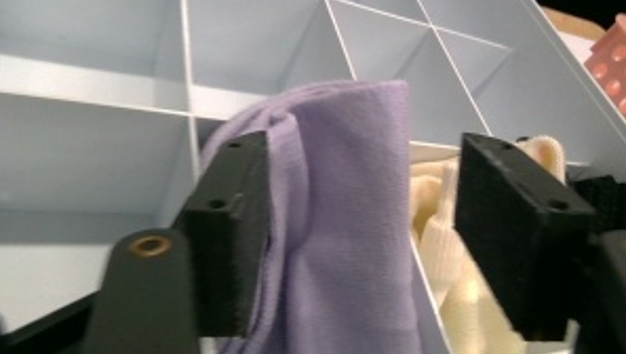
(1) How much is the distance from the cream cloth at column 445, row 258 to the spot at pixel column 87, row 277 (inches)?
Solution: 4.4 inches
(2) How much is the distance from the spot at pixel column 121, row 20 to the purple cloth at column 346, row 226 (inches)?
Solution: 5.2 inches
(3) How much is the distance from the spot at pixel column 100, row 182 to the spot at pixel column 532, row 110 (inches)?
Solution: 8.1 inches
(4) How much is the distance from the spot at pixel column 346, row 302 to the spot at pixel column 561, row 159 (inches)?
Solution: 3.4 inches
